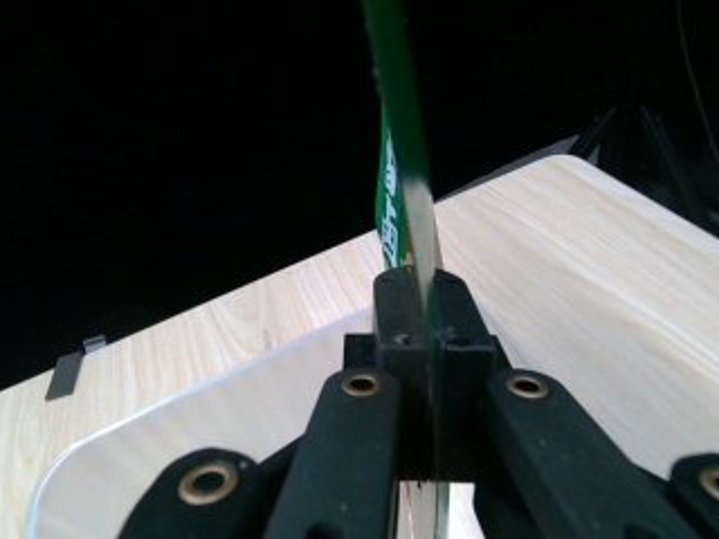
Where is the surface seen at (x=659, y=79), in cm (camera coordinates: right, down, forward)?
(71.2, -45.0, 114.1)

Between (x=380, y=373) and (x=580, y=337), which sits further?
(x=580, y=337)

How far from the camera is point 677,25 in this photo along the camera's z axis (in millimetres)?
1046

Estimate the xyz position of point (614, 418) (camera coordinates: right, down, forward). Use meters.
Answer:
(0.155, 0.091, 0.292)

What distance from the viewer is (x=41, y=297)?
0.873 meters

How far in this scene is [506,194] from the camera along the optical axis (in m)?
0.472

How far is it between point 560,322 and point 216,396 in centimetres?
24.2

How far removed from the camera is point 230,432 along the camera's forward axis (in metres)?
0.279

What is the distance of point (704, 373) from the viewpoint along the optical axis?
30.1 centimetres

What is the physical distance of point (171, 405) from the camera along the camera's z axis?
0.255 meters

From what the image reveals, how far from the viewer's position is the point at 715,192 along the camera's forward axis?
1.163m

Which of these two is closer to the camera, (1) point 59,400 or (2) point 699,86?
(1) point 59,400

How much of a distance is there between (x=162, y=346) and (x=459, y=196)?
307 millimetres

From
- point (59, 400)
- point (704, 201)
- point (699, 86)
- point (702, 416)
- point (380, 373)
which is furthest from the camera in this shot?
point (704, 201)

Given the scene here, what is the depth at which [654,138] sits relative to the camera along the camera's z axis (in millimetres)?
1182

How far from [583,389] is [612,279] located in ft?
0.342

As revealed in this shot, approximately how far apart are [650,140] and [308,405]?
1.250 metres

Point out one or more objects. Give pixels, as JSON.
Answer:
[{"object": "bag", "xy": [401, 169]}]
